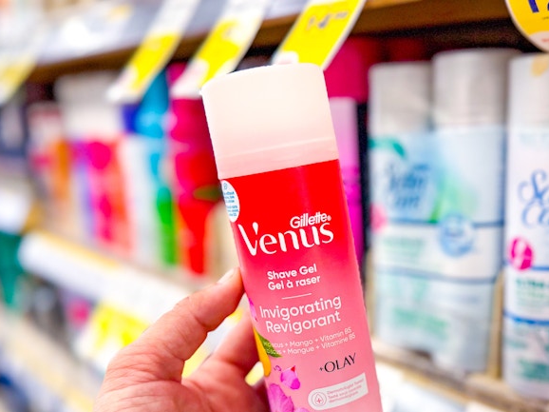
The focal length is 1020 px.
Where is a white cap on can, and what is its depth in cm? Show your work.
Position in the image: (269, 119)
Edge pixels: (209, 125), (330, 113)
Size in the image = sqrt((330 - 209)^2 + (125 - 113)^2) = 122 px
Physical size ≈ 5.0 cm
Depth = focal length * physical size / size in the image = 1020 * 5.0 / 122 = 41.8 cm
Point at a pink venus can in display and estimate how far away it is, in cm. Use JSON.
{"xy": [301, 281], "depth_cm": 42.7}
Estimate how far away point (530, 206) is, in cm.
47.7
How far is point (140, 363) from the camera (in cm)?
47.9
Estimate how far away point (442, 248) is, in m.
0.536
